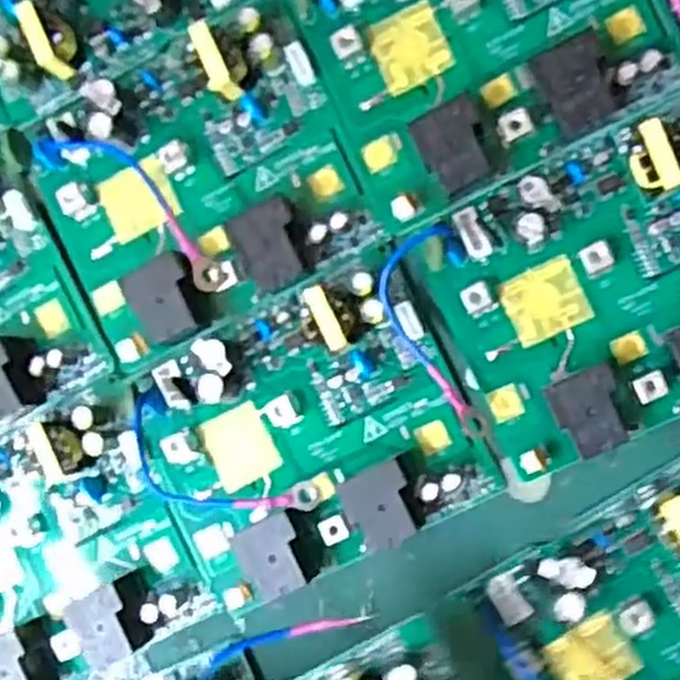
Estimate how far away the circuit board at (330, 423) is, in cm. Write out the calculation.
Endpoints: (151, 493), (440, 350)
Physical span ≈ 13.3 cm
Apparent span = √((440 − 151)² + (493 − 350)²) = 322 px
Focal length ≈ 850 px
Distance = focal length × physical span / apparent span = 850 × 13.3 / 322 = 35.1 cm
